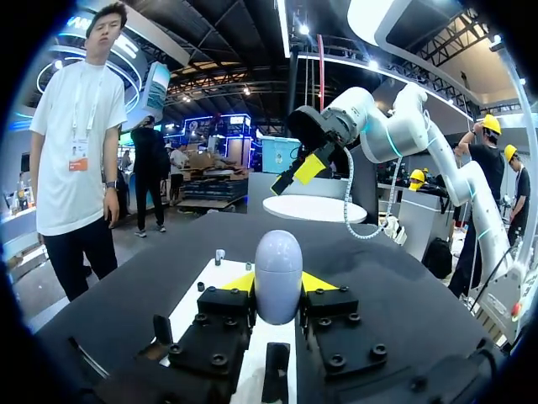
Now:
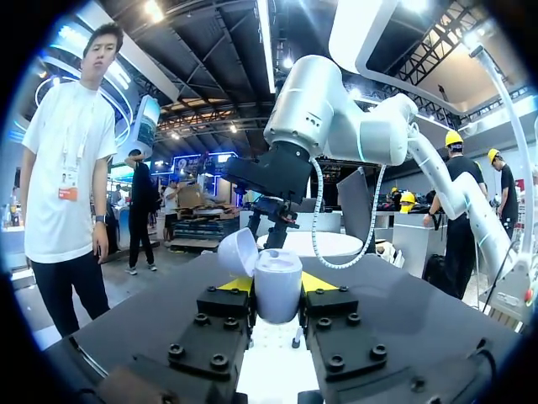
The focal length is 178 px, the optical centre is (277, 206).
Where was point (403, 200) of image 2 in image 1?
[412, 177]
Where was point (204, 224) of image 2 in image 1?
[214, 185]
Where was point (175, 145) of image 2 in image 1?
[186, 107]
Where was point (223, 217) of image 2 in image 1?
[233, 178]
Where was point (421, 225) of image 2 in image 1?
[428, 206]
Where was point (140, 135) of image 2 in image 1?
[150, 101]
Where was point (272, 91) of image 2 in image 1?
[287, 55]
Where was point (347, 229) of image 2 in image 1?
[354, 198]
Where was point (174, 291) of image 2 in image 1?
[179, 247]
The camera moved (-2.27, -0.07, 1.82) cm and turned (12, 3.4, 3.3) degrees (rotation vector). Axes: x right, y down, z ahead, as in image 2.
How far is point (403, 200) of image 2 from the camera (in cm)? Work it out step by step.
Same point in image 1: (412, 177)
Lens distortion: too large to triangulate
Depth by eye ≈ 176.5 cm
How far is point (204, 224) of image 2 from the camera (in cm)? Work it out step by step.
Same point in image 1: (214, 185)
Lens distortion: small
Without the rotation = (214, 185) rotated by (-12, -3.4, -3.3) degrees = (202, 226)
Disparity in x = 202 - 204 = -2 px, too small to triangulate
Depth by eye ≈ 289.4 cm
